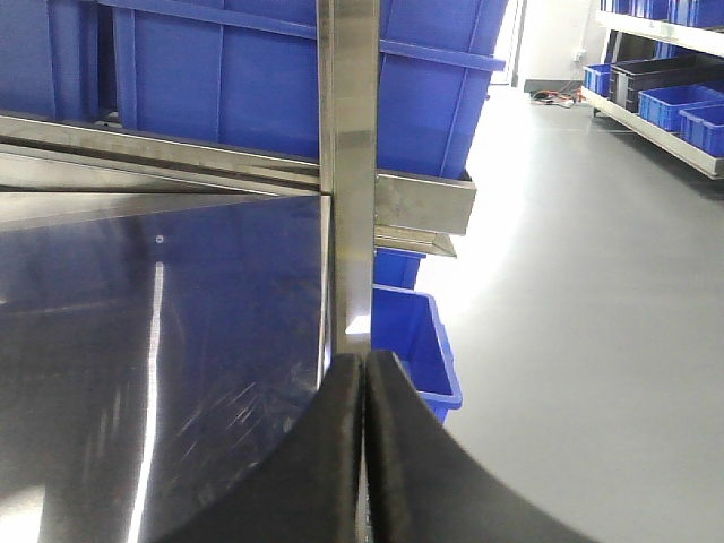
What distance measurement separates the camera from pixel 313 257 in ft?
1.661

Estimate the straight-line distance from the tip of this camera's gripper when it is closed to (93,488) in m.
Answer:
0.221

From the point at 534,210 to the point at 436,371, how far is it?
180.3 centimetres

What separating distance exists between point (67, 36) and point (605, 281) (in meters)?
1.945

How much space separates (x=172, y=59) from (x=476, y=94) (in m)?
0.369

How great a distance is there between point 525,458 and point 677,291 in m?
1.099

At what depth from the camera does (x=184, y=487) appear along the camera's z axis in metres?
0.279

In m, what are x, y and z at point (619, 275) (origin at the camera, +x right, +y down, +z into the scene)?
(0.981, 0.086, 2.138)

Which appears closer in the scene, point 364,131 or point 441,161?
point 364,131

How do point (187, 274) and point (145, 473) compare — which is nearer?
point (145, 473)

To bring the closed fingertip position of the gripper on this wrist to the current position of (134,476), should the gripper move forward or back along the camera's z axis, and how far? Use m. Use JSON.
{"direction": "forward", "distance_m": 0.164}

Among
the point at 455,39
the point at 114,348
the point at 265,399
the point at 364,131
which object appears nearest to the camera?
the point at 265,399

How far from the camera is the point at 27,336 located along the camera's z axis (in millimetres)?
389

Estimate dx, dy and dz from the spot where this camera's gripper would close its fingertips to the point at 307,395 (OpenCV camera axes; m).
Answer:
(-0.033, 0.057, 0.219)

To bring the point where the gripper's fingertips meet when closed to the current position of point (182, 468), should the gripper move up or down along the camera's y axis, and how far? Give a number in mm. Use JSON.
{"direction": "down", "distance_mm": 81}

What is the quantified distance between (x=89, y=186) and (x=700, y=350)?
1.752 metres

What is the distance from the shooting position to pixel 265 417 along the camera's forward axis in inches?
12.70

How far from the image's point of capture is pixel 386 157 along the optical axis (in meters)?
0.725

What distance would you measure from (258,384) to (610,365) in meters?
1.532

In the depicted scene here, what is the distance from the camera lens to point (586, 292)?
2020 millimetres

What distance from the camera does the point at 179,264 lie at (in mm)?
489

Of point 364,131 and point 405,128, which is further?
point 405,128

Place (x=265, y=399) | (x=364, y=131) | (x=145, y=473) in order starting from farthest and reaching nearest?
(x=364, y=131), (x=265, y=399), (x=145, y=473)

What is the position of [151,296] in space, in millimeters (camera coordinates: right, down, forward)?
(-164, 34, 439)

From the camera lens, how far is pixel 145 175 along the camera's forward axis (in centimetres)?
64.6

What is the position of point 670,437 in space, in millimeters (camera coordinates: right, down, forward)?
(760, 454, 1388)

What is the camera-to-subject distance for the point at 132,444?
0.995 feet
